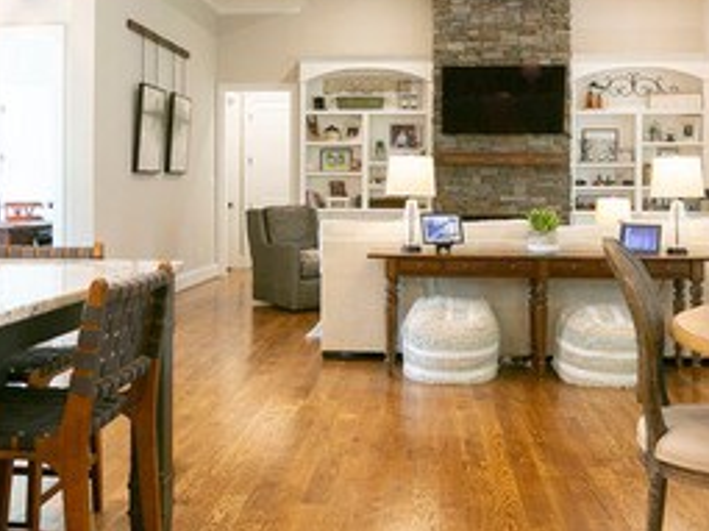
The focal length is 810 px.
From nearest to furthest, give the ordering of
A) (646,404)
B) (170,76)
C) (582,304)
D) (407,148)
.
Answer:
1. (646,404)
2. (582,304)
3. (170,76)
4. (407,148)

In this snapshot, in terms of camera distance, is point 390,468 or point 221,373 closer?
point 390,468

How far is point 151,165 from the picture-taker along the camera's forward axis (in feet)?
23.4

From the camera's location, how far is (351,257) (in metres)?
5.18

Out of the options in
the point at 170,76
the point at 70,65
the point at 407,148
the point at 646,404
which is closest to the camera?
the point at 646,404

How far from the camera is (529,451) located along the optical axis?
3.52 metres

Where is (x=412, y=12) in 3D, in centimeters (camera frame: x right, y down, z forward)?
(67, -290, 899)

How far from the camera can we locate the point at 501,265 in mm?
4747

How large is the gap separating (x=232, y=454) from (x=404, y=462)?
0.73 metres

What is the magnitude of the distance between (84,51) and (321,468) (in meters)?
3.98

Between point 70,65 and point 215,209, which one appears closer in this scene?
point 70,65

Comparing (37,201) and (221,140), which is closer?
(37,201)

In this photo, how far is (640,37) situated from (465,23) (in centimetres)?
203

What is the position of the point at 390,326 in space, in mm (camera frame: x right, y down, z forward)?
(220, 347, 4837)

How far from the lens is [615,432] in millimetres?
3785

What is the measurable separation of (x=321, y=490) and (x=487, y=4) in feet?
22.4

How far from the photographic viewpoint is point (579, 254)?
4.76 meters

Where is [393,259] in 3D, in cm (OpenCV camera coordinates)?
(24, -5, 481)

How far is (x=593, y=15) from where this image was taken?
29.2 feet

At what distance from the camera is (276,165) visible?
10.5 metres

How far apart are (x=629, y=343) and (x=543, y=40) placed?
504cm

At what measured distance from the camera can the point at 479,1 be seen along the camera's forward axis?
8610 mm

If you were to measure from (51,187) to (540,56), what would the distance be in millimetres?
5299
